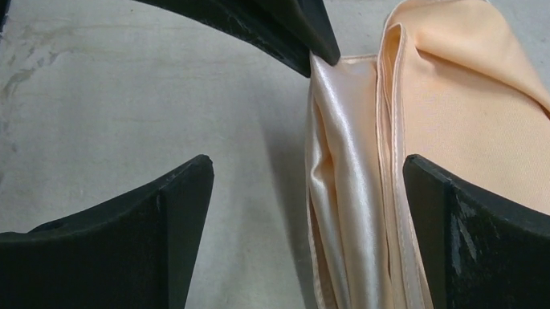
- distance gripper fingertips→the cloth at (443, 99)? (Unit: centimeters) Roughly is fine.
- Looks like 9 cm.
